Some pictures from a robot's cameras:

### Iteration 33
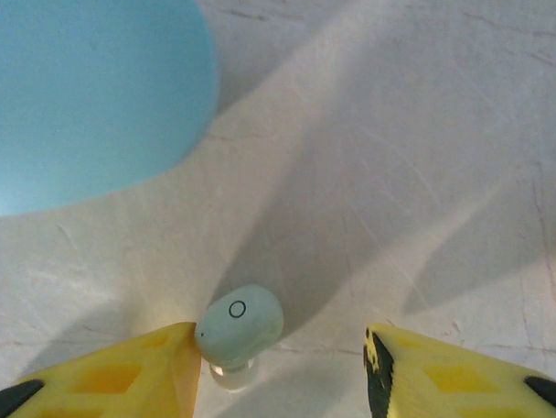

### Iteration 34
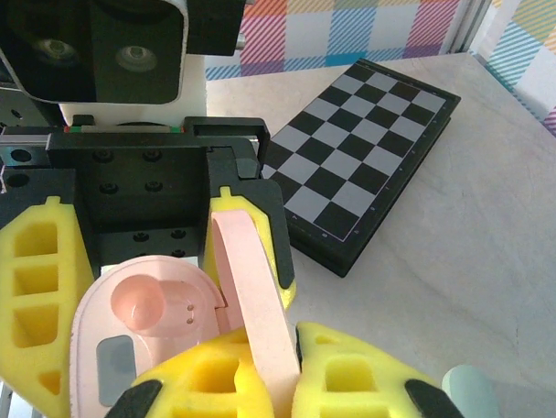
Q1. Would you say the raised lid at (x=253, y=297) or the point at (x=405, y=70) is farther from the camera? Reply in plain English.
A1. The point at (x=405, y=70).

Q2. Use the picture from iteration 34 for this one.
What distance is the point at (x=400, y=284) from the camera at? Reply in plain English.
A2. The depth is 0.411 m.

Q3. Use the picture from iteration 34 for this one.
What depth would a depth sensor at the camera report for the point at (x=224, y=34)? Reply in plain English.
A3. Maybe 0.101 m.

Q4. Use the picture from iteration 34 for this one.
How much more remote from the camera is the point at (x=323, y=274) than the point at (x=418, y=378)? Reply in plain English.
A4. By about 0.351 m.

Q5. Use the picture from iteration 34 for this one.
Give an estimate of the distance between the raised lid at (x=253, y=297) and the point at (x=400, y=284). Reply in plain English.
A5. Best guess: 0.376 m.

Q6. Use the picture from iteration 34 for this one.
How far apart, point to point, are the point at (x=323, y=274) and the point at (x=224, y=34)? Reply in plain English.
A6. Somewhere around 0.345 m.

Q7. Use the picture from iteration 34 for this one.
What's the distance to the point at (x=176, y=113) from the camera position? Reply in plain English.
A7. 0.137 m or so.

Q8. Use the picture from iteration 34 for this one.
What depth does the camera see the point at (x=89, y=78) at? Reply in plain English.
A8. That's 0.092 m.

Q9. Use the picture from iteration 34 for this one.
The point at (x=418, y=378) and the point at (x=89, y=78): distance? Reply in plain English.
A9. ~0.102 m

